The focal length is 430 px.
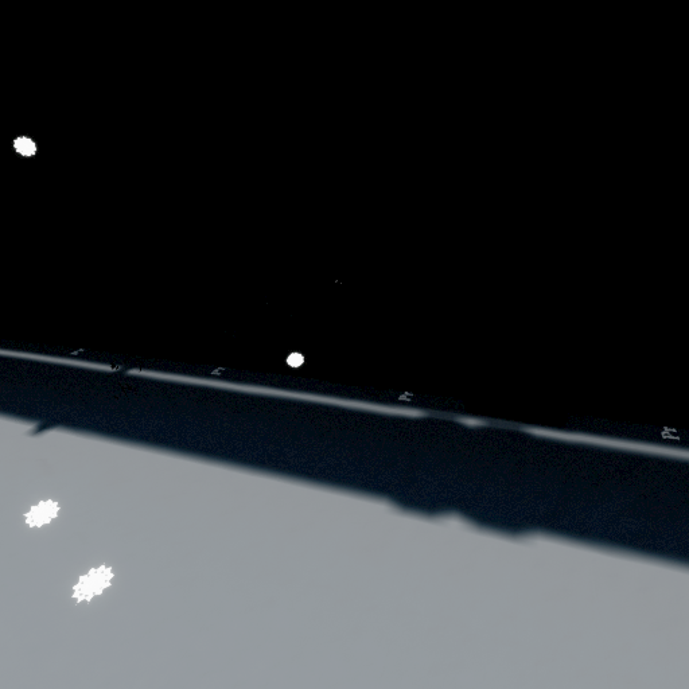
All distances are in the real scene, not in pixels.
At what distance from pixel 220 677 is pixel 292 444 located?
2.00 metres

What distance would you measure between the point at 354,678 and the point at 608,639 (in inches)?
62.2

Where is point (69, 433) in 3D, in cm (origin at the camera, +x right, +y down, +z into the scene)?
(-309, 102, 497)

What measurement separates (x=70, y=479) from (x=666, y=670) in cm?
494

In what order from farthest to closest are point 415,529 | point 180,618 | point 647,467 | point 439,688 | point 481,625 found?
point 647,467, point 415,529, point 180,618, point 481,625, point 439,688

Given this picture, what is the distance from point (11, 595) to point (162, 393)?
2487mm

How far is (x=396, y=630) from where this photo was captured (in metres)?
2.83

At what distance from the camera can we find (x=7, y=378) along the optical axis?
245 inches

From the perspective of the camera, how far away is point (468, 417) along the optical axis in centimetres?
450

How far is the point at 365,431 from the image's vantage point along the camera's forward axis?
4492 mm

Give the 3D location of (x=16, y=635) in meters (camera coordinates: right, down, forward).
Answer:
(-2.25, 2.02, 3.10)

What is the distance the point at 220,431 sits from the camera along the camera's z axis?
474cm

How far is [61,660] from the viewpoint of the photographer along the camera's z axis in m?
2.92

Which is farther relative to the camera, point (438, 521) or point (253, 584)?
point (438, 521)

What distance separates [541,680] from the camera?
2.51m

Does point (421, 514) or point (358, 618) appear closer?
point (358, 618)

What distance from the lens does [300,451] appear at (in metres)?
4.34

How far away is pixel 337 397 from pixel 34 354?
16.4 feet

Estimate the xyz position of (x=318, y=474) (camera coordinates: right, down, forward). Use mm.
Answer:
(-239, 1223, 4062)

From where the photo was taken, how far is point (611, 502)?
11.3 feet

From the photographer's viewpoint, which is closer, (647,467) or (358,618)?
(358,618)

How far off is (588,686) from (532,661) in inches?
12.0

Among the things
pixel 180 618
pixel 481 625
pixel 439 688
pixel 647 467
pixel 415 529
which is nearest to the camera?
pixel 439 688
